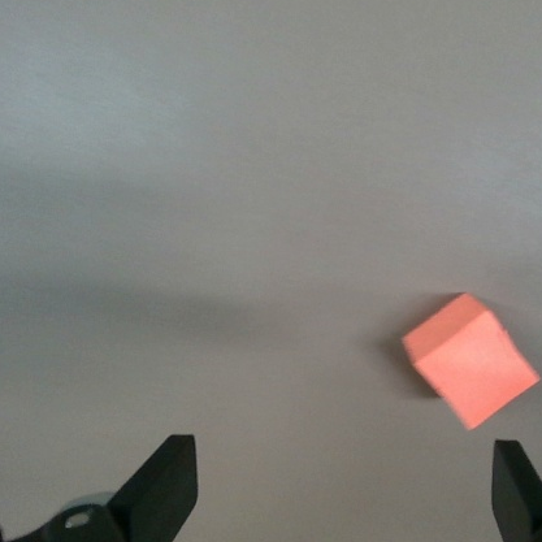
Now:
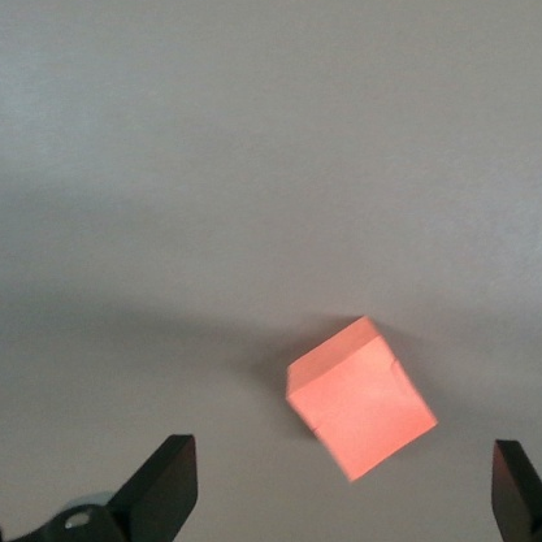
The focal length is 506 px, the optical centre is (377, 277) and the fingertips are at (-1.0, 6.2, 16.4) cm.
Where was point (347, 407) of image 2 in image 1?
[464, 370]
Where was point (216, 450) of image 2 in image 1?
[347, 412]
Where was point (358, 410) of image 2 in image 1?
[473, 372]
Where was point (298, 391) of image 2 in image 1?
[423, 359]
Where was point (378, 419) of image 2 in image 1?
[490, 378]
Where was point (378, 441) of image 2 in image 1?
[492, 396]
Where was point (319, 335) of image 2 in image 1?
[427, 311]
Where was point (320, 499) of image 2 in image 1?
[439, 447]
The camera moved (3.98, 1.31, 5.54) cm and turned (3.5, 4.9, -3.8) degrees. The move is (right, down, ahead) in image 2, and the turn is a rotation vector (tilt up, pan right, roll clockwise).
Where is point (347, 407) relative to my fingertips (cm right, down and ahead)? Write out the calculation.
Same point in image 1: (464, 370)
Lens distortion: small
Without the rotation = (464, 370) rotated by (-3.5, -4.9, 3.8) degrees = (414, 405)
Disparity in x = 414 - 347 = 67 px
Pixels from centre = 414 - 377 = 37 px
Depth = (focal length * move right - pixels from centre * move ahead) / disparity = (506 * 3.98 - 37 * 5.54) / 67 = (2013.88 - 204.98) / 67 = 1808.9 / 67 = 27.0 cm
Right of the camera = (x - centre x) * depth / focal length = (347 - 377) * 27.0 / 506 = -1.6 cm
Down from the camera = (y - centre y) * depth / focal length = (407 - 277) * 27.0 / 506 = 6.9 cm
Offset = (right, down, depth) - fingertips = (-1.6, 6.9, 27.0) - (-1.0, 6.2, 16.4) = (-0.6, 0.7, 10.6) cm
Between the fingers? no
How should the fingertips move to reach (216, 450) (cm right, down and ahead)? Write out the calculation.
Same point in image 1: (347, 412)
Lens distortion: small
Without the rotation = (347, 412) rotated by (-3.5, -4.9, 3.8) degrees = (292, 443)
Disparity in x = 292 - 216 = 76 px
Pixels from centre = 292 - 377 = -85 px
Depth = (focal length * move right - pixels from centre * move ahead) / disparity = (506 * 3.98 - (-85) * 5.54) / 76 = (2013.88 - (-470.9)) / 76 = 2484.78 / 76 = 32.7 cm
Right of the camera ≈ -10.4 cm
Down from the camera ≈ 11.3 cm
Offset = (right, down, depth) - fingertips = (-10.4, 11.3, 32.7) - (-1.0, 6.2, 16.4) = (-9.4, 5.1, 16.3) cm
Between the fingers? no
